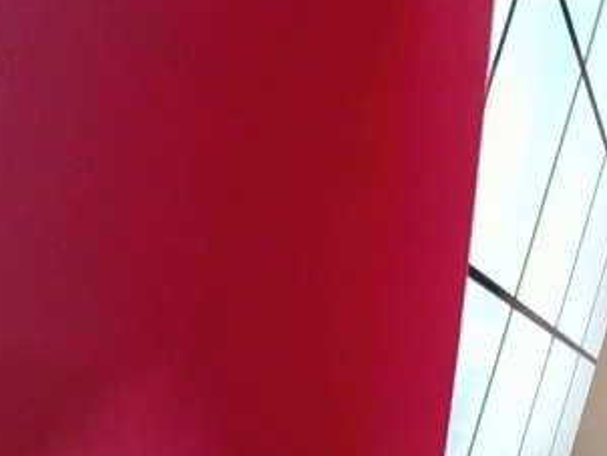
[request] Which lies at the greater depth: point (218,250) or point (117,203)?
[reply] Point (218,250) lies farther out.
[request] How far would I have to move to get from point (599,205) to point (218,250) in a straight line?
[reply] My estimate is 33.9 centimetres.
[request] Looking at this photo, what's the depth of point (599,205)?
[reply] The camera is 42.3 centimetres from point (599,205).
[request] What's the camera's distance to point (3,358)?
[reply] It's 10.2 centimetres away.
